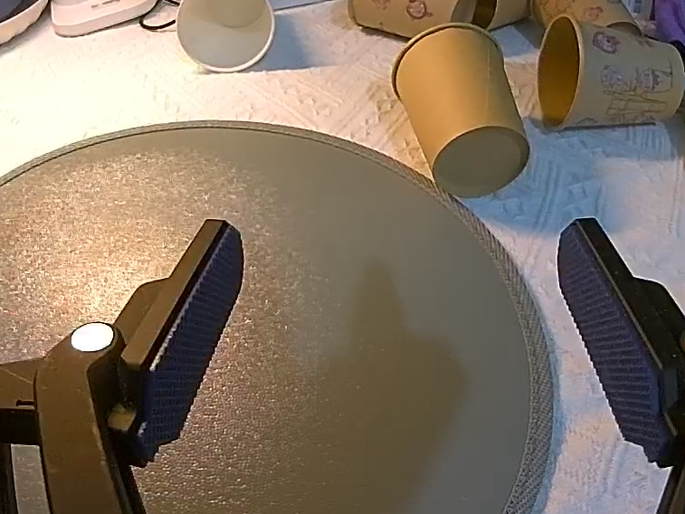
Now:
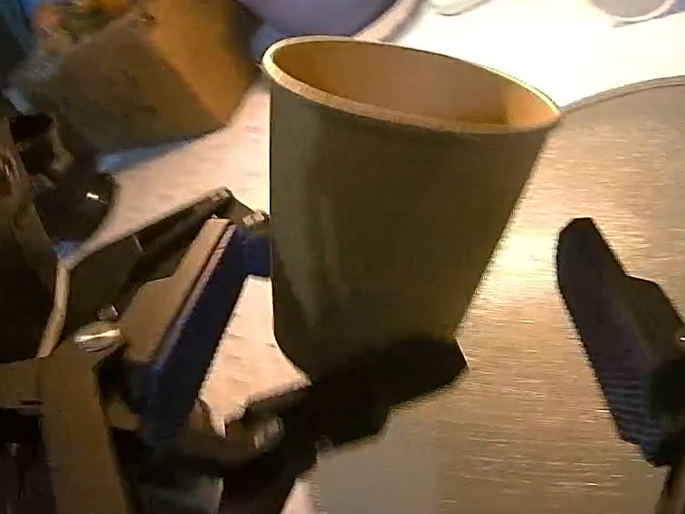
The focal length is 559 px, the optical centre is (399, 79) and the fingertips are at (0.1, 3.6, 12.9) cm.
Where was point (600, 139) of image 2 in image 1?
[155, 162]
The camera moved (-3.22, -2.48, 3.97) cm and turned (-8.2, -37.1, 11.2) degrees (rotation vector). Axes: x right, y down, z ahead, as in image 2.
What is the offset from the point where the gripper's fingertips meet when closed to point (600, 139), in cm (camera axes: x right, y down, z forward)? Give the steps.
Match in image 1: (155, 162)
Lens distortion: too large to triangulate
Depth ≈ 28.6 cm
Right of the camera ≈ 10.8 cm
Down from the camera ≈ 3.2 cm
Offset = (right, down, depth) - fingertips = (10.8, 3.2, 28.6) - (0.1, 3.6, 12.9) = (10.7, -0.4, 15.7) cm
If I closed now, would that point be between the fingertips? no
